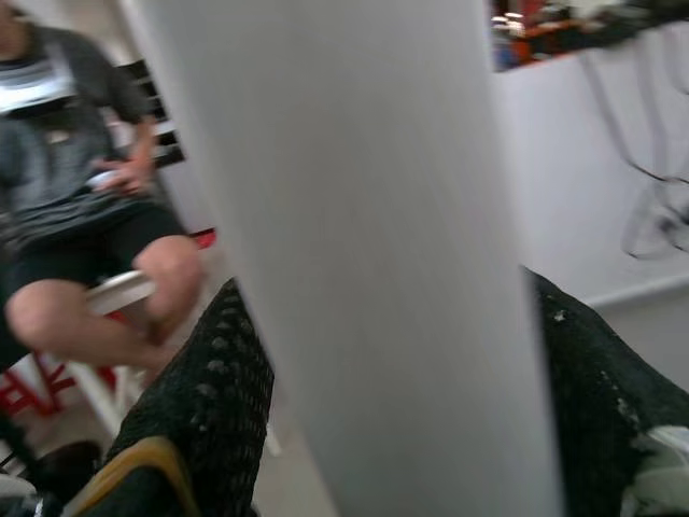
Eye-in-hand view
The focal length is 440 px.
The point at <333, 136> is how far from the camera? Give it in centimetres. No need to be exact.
6cm
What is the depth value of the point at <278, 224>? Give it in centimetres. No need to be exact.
7cm
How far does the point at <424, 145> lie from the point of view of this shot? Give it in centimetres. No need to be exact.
7cm
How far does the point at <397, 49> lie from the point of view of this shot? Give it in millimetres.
62mm
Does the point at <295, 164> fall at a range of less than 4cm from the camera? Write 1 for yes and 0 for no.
0
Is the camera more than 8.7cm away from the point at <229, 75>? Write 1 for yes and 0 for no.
0
